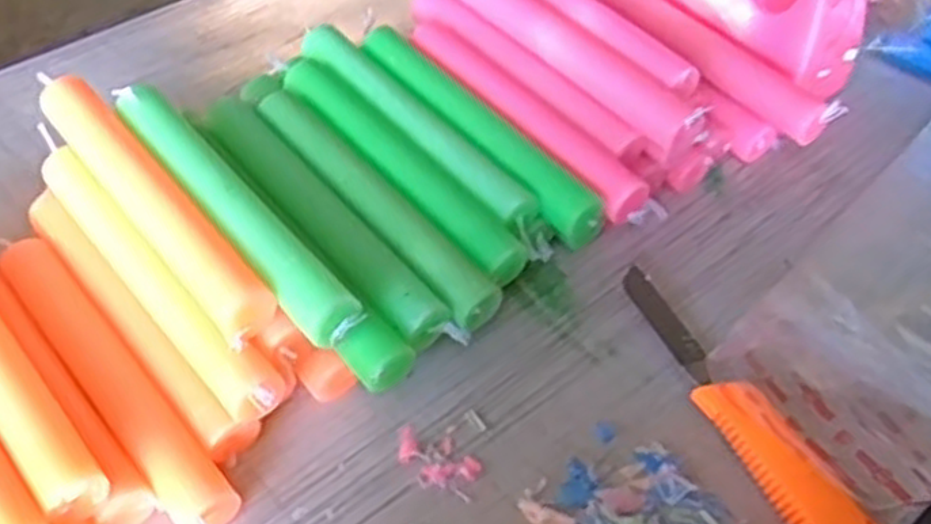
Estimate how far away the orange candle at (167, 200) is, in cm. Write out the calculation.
Edge pixels: (54, 78), (263, 333)
Physical size ≈ 17.0 cm
Apparent size = √((263 − 54)² + (333 − 78)²) = 330 px
Focal length ≈ 950 px
Distance = focal length × physical size ÷ apparent size = 950 × 17.0 ÷ 330 = 48.9 cm
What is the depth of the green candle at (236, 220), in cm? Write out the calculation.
Edge pixels: (116, 92), (345, 332)
Physical size ≈ 17.0 cm
Apparent size = √((345 − 116)² + (332 − 92)²) = 332 px
Distance = focal length × physical size ÷ apparent size = 950 × 17.0 ÷ 332 = 48.6 cm
